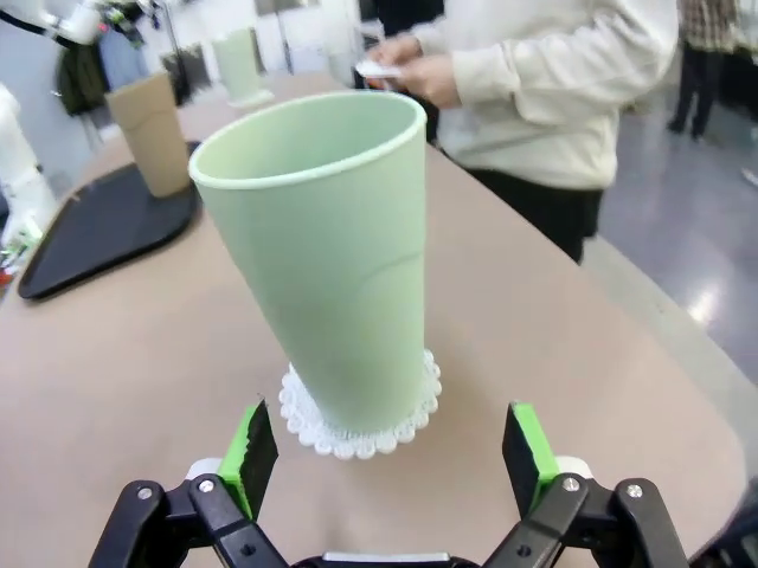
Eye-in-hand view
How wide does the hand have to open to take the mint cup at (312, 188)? 7.0 centimeters
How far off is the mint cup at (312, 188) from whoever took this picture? 11.4 centimeters
